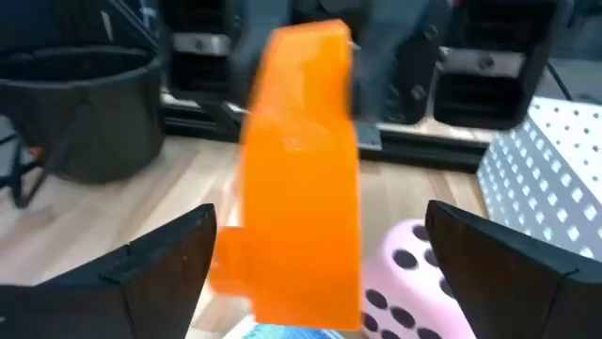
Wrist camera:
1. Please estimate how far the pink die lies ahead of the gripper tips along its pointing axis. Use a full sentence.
The gripper's remaining advance to be level with the pink die is 5.1 centimeters.
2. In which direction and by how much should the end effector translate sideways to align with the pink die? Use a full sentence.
Relative to the jaws, the side-to-side position of the pink die is 6.0 centimeters right.
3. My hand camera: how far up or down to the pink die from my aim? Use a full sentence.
The up/down move of the end effector in its own frame that lines it up with the pink die is 9.4 centimeters down.
